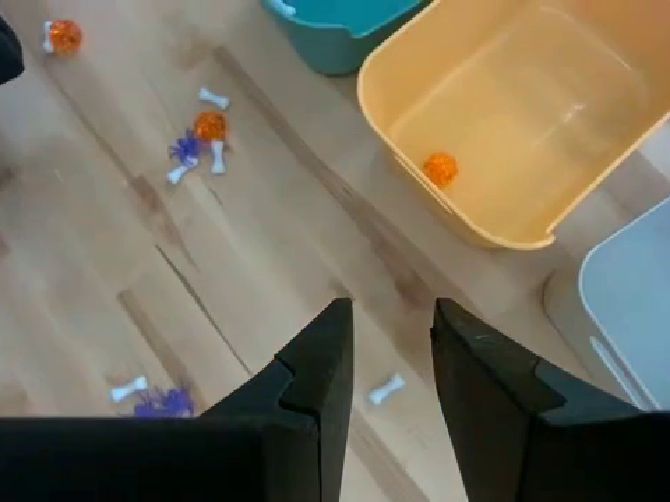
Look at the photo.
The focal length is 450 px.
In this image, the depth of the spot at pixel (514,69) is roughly 32.0 cm.
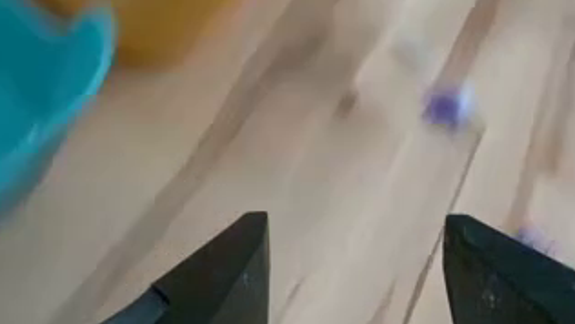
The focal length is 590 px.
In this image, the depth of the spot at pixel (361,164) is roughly 31.8 cm.
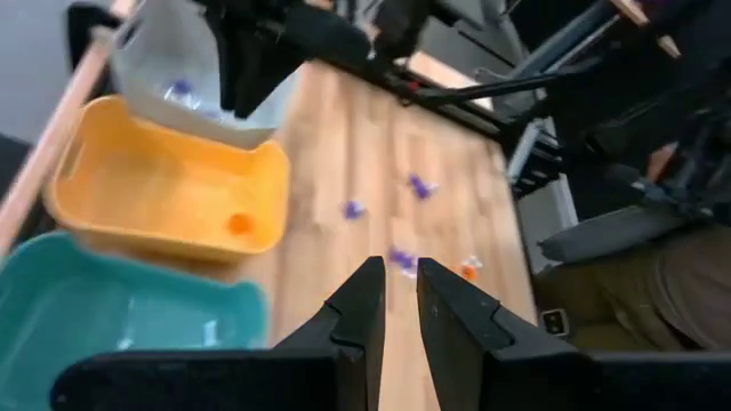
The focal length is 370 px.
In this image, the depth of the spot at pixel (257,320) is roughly 35.6 cm.
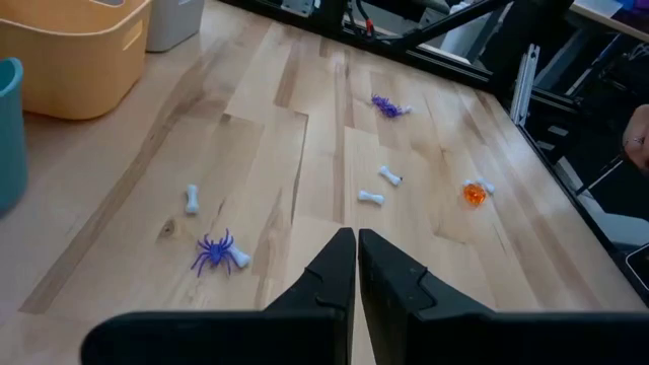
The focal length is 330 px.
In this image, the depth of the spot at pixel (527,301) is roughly 27.8 cm.
